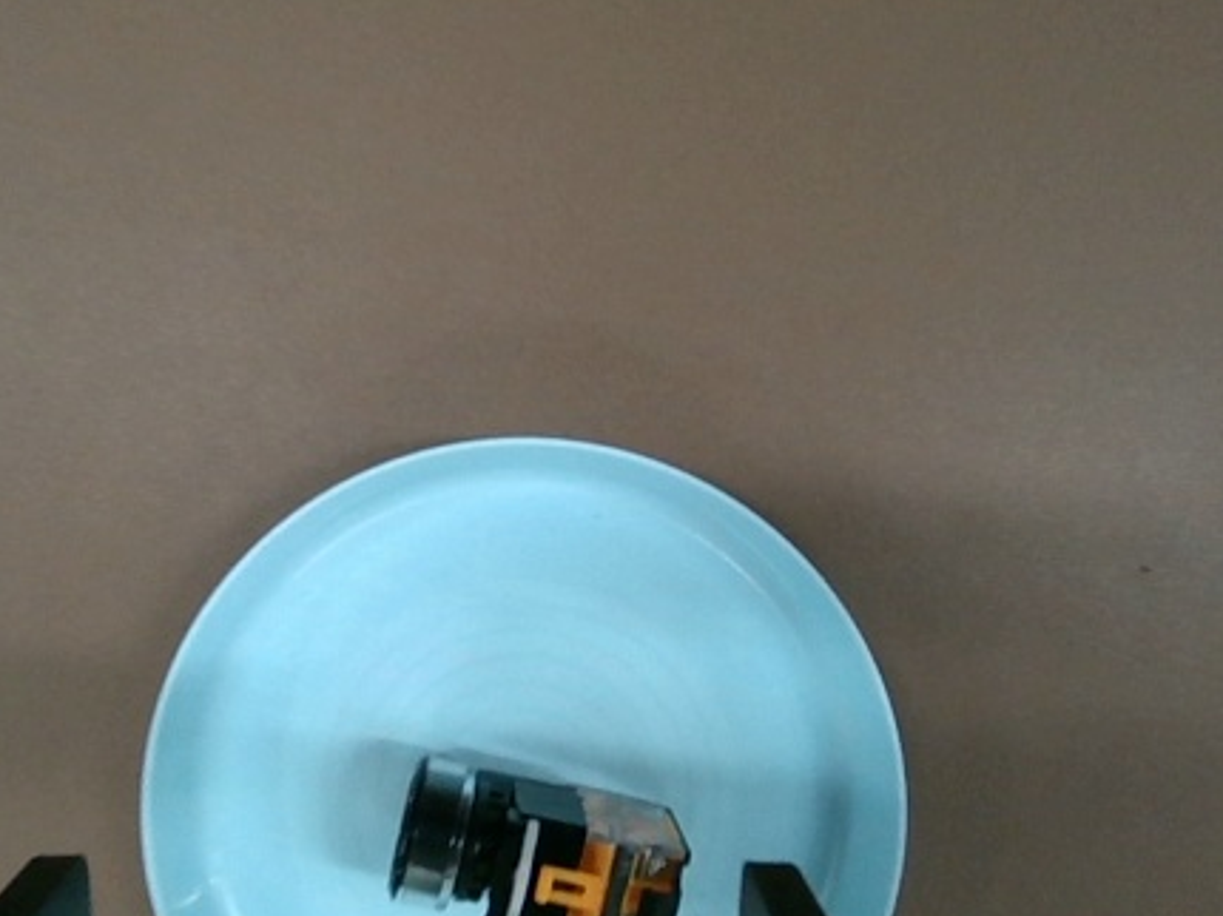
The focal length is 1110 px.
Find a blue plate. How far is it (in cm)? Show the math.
Location: (277, 661)
Endpoints: (143, 806), (905, 806)
Apparent span = 905 - 143 = 762 px
Physical span ≈ 18.7 cm
Distance from the camera = focal length · physical span / apparent span = 1110 · 18.7 / 762 = 27.2 cm
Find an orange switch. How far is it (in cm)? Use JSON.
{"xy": [541, 869], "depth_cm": 25.0}
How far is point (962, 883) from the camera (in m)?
0.286
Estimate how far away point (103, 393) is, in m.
0.281
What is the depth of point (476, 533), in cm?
27.6
